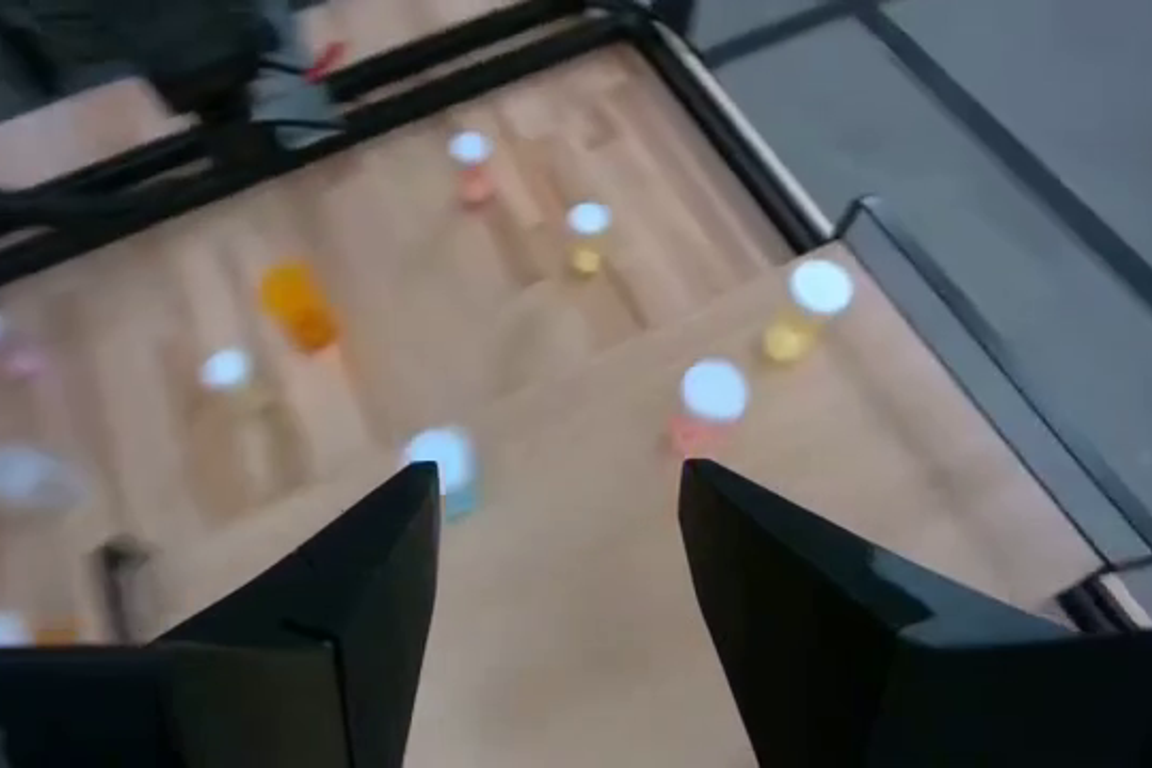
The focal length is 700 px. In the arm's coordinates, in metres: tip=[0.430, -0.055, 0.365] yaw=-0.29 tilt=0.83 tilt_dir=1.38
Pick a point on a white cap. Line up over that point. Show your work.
White cap: at (715, 382)
Spot straight below the gripper: (588, 644)
Offset right in the image: about 0.057 m
Offset up in the image: about 0.094 m
Image right, in the arm's axes = (cos(yaw), sin(yaw)) = (cos(-0.29), sin(-0.29)) = (0.958, -0.286)
Image up, in the arm's axes = (-sin(yaw), cos(yaw)) = (0.286, 0.958)
Move = offset right * image right + offset up * image up = 0.057 * (0.958, -0.286) + 0.094 * (0.286, 0.958) = (0.081, 0.074) m
Goal = tip + move = (0.430, -0.055) + (0.081, 0.074) = (0.511, 0.019) m
Distance to move = sqrt(0.081^2 + 0.074^2) = 0.110 m
Lined up before moving (within 0.02 m)? 0.110 >= 0.02, so no
